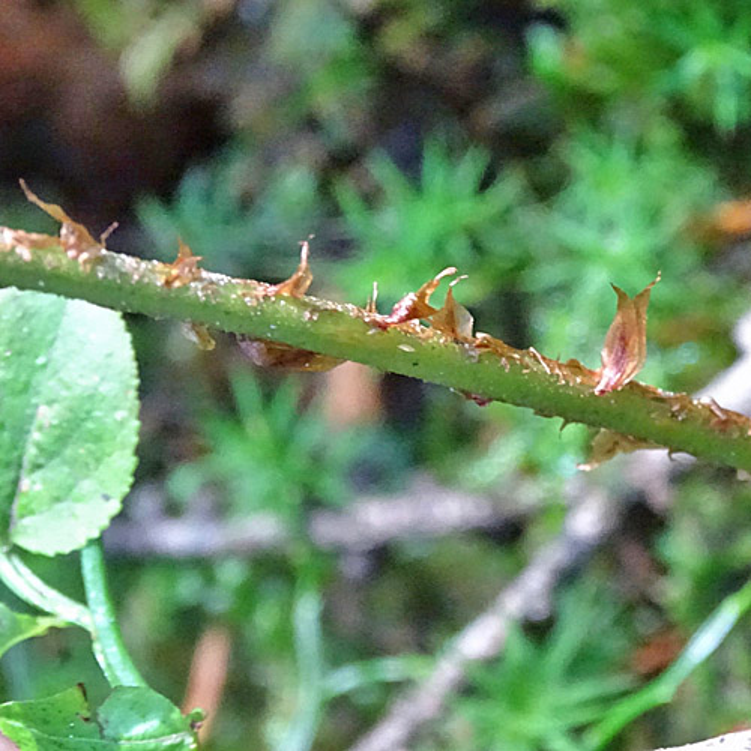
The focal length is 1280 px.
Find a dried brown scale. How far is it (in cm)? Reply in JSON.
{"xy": [68, 230], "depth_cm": 7.8}
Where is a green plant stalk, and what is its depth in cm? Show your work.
Position in the image: (105, 622)
Edges: (86, 545), (122, 685)
Size in pixels = √((122 − 86)² + (685 − 545)²) = 145 px
True size ≈ 1.0 cm
Distance from the camera = focal length × true size ÷ size in pixels = 1280 × 1.0 ÷ 145 = 8.8 cm
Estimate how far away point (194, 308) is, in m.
0.080
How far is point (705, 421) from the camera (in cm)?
8.8
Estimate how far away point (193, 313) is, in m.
0.080
